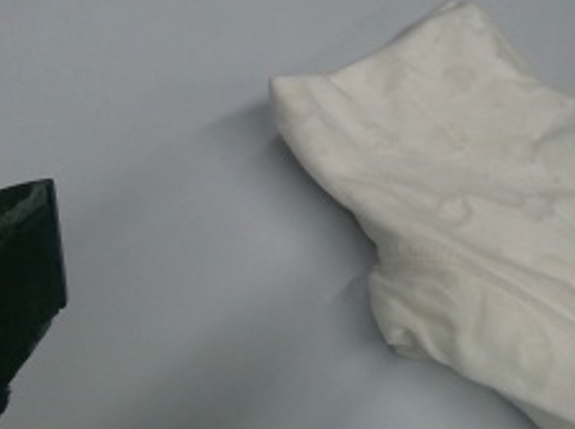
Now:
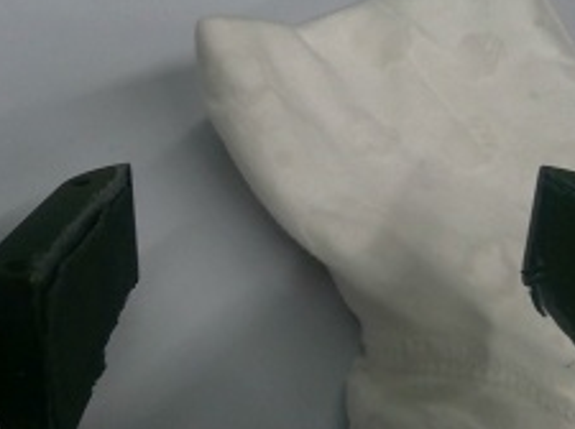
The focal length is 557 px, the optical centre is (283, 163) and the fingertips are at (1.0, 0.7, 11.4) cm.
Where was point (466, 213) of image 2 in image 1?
[442, 181]
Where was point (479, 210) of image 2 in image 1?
[451, 179]
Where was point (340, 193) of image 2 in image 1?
[359, 170]
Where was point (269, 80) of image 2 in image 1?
[313, 109]
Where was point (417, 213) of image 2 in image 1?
[408, 181]
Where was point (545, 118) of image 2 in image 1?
[505, 120]
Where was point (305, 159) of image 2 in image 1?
[337, 152]
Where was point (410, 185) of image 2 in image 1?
[404, 165]
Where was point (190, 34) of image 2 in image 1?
[265, 86]
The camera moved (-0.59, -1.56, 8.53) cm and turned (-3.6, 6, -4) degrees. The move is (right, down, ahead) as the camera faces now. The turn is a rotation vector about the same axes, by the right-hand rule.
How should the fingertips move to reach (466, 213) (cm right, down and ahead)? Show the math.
Match in image 1: (442, 181)
Lens distortion: small
Corrected for the turn = (442, 181) rotated by (3.6, -6, 4) degrees = (380, 155)
Parallax in x = 380 - 466 = -86 px
Pixels from centre = 380 - 283 = 97 px
Depth = (focal length · move right - pixels from centre · move ahead) / parallax = (557 · (-0.59) - 97 · 8.53) / (-86) = (-328.63 - 827.41) / (-86) = -1156.04 / (-86) = 13.4 cm
Right of the camera = (x - centre x) · depth / focal length = (466 - 283) · 13.4 / 557 = 4.4 cm
Down from the camera = (y - centre y) · depth / focal length = (213 - 163) · 13.4 / 557 = 1.2 cm
Offset = (right, down, depth) - fingertips = (4.4, 1.2, 13.4) - (1.0, 0.7, 11.4) = (3.4, 0.5, 2.0) cm
Is that point where the fingertips would close? no
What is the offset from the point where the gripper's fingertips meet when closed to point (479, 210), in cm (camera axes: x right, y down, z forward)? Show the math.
Match in image 1: (451, 179)
Lens distortion: small
Corrected for the turn = (451, 179) rotated by (3.6, -6, 4) degrees = (389, 153)
Parallax in x = 389 - 479 = -90 px
Pixels from centre = 389 - 283 = 106 px
Depth = (focal length · move right - pixels from centre · move ahead) / parallax = (557 · (-0.59) - 106 · 8.53) / (-90) = (-328.63 - 904.18) / (-90) = -1232.81 / (-90) = 13.7 cm
Right of the camera = (x - centre x) · depth / focal length = (479 - 283) · 13.7 / 557 = 4.8 cm
Down from the camera = (y - centre y) · depth / focal length = (210 - 163) · 13.7 / 557 = 1.2 cm
Offset = (right, down, depth) - fingertips = (4.8, 1.2, 13.7) - (1.0, 0.7, 11.4) = (3.8, 0.5, 2.3) cm
Is that point where the fingertips would close? no
